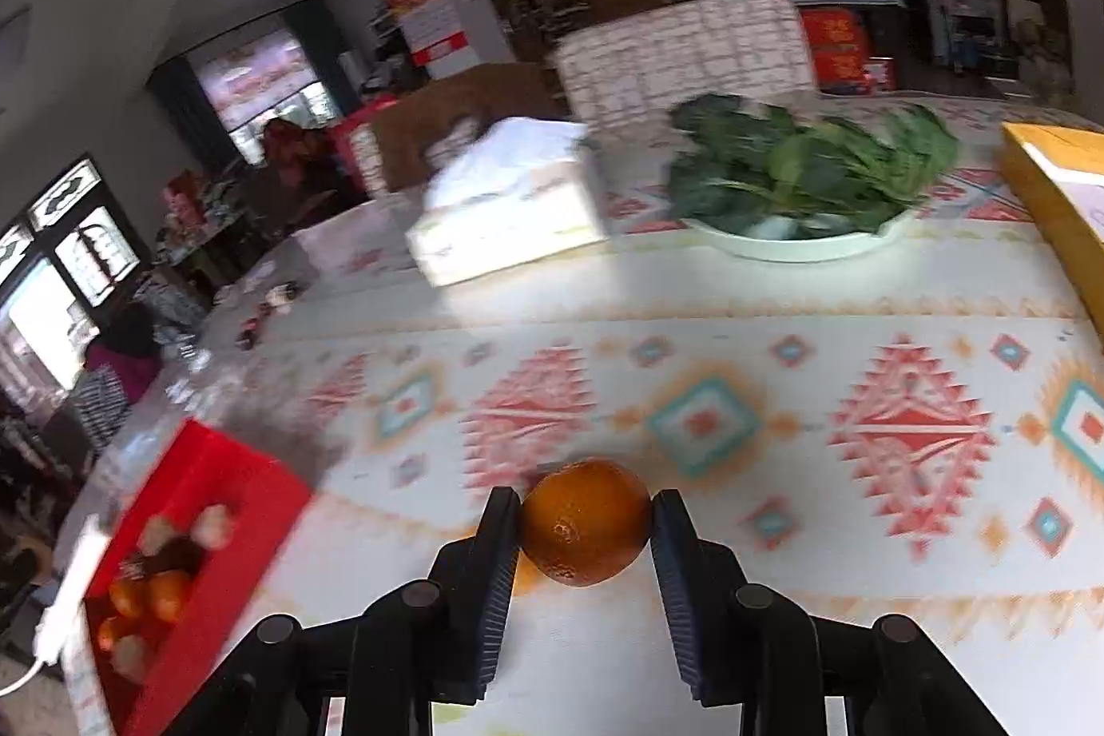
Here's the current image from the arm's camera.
Question: Ignore everything else; how wide is the orange near 585,520? Report lengths in meters.
Answer: about 0.034 metres

Question: Which is the more distant of the orange near 585,520 and the tissue box near 518,196?
Answer: the tissue box

